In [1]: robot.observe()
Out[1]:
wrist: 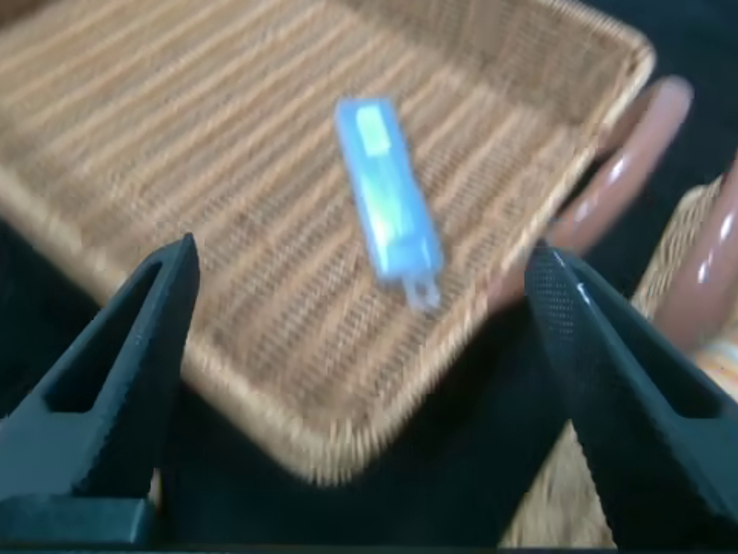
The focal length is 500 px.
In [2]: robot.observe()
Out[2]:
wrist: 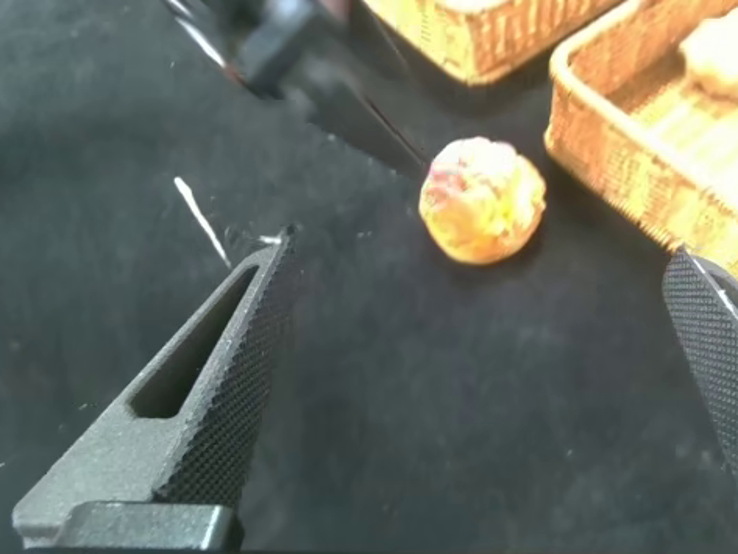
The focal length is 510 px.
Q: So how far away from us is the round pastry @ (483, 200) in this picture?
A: 29.9 cm
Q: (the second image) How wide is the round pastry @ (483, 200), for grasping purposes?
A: 7.5 cm
